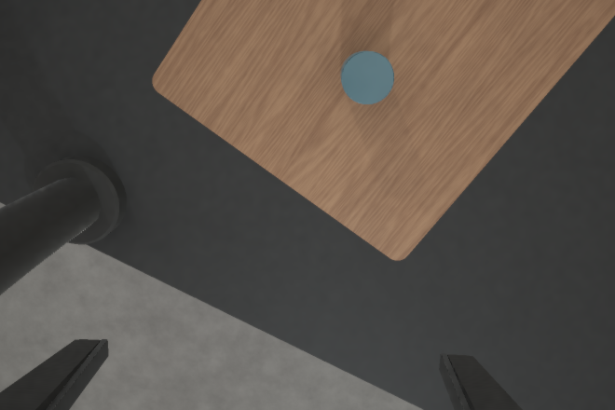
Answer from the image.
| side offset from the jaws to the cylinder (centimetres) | 5.0 right |
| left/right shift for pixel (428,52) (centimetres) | 11.2 right |
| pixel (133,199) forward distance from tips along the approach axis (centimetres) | 35.0 |
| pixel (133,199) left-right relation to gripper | left |
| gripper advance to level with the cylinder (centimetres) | 28.5 |
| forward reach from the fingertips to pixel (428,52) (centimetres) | 33.9 |
